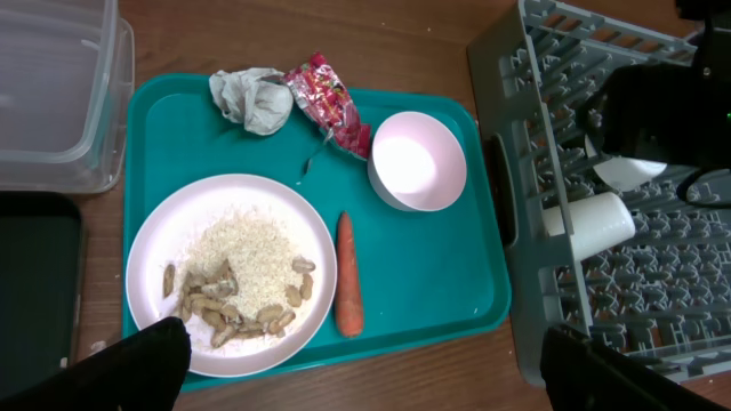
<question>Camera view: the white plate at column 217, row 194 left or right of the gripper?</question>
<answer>I'd say left.</answer>
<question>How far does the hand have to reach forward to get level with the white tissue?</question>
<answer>0.310 meters forward.</answer>
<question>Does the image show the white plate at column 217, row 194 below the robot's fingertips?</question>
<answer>No.</answer>
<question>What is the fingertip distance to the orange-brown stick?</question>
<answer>It measures 0.284 meters.</answer>
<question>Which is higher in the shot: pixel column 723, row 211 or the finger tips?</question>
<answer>In the shot, pixel column 723, row 211 appears higher than the finger tips.</answer>
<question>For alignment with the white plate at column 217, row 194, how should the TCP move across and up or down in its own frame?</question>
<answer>It's 0.146 meters left and 0.077 meters down in the gripper's frame.</answer>
